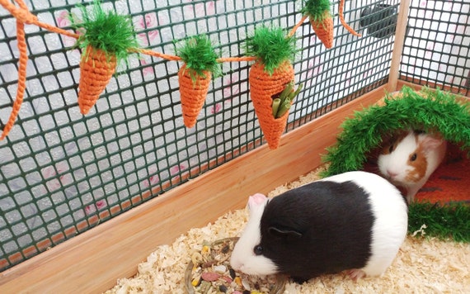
The orange crochet carrot located at (195,75) — depth?
0.74 metres.
How do the green grass roof hideout located at (404,118) and the crochet carrot located at (270,78) compare, which is closer to the camera?
The crochet carrot.
Q: distance between the orange crochet carrot located at (195,75) and the green grass roof hideout located at (404,118)?
0.41 metres.
Give me the depth of the spot at (435,233).
0.98 metres.
depth from camera for the spot at (442,110)
0.95 metres.
